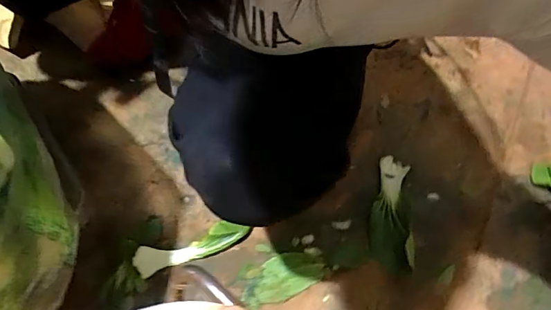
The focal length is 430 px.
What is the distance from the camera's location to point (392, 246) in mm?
576

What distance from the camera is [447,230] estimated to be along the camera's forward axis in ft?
1.923

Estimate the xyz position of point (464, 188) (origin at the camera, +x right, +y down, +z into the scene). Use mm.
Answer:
(268, 48, 609)

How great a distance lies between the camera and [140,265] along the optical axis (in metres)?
0.544

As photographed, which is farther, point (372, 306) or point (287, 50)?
point (372, 306)

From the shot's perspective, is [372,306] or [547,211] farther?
[547,211]

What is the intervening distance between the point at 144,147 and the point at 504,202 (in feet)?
1.800

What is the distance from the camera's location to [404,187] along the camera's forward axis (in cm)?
61.4

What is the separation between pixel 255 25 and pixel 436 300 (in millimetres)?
431

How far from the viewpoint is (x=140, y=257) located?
1.786 feet

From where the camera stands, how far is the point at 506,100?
0.707 m

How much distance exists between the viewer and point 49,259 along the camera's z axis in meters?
0.395

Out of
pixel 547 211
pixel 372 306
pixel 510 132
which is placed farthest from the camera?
pixel 510 132

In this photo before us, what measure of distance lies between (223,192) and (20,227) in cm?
18.6

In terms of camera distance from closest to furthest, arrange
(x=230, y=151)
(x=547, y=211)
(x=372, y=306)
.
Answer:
(x=230, y=151)
(x=372, y=306)
(x=547, y=211)

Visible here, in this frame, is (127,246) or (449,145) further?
(449,145)

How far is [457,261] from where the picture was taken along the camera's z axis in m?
0.566

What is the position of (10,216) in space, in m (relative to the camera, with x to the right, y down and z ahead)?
(-0.213, 0.049, 0.344)

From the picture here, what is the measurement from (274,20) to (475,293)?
0.453m

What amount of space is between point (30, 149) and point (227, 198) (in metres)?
0.229

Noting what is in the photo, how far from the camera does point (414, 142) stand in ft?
2.196

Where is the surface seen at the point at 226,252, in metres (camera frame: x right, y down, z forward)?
(-0.066, 0.131, 0.571)

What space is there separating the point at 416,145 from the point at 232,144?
1.455ft
